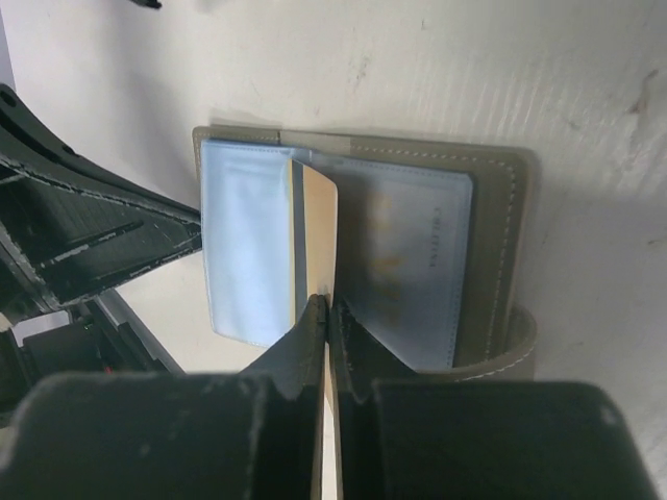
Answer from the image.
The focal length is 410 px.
| the surface at 394,293 vs the surface at 587,20 depth delta | 5.3 cm |
| the surface at 57,230 vs the surface at 567,359 depth delta | 7.7 cm |
| the surface at 162,64 vs the surface at 311,236 depth delta | 6.6 cm |
| viewer distance to the surface at 651,226 | 9.1 cm |
| Euclidean the surface at 311,236–the surface at 651,226 | 10.3 cm |
